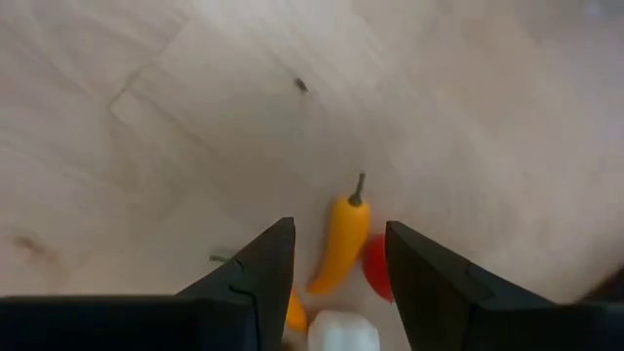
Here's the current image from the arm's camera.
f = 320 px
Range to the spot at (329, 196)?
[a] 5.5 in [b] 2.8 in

[a] 5.5 in

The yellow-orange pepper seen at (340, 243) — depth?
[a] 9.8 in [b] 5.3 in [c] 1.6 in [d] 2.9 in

[b] 5.3 in

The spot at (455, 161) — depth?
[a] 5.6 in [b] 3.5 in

[a] 5.6 in

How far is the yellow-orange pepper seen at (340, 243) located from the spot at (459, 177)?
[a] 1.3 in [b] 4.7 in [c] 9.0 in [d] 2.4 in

[d] 2.4 in

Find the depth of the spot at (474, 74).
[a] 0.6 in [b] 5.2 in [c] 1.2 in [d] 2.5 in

[b] 5.2 in

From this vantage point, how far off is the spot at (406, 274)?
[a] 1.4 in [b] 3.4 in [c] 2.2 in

[b] 3.4 in

